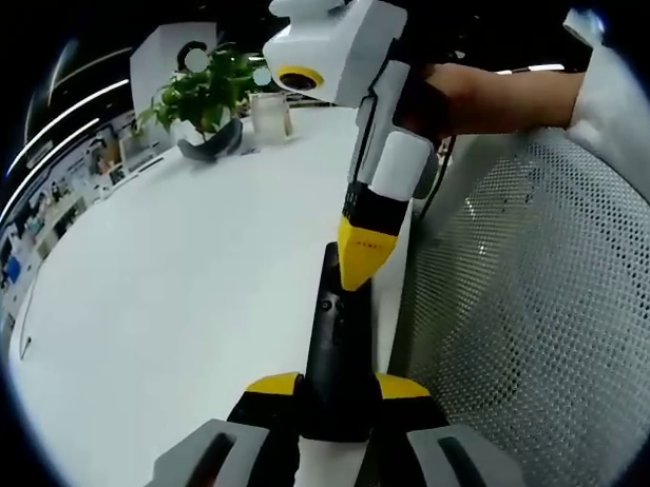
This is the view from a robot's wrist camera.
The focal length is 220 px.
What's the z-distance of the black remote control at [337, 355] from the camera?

104 mm

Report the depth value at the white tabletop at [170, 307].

164 mm

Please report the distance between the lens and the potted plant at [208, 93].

411 mm

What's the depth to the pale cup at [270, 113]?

458 mm

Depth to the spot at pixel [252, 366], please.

125 mm

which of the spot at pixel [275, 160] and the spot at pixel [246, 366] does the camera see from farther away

the spot at pixel [275, 160]

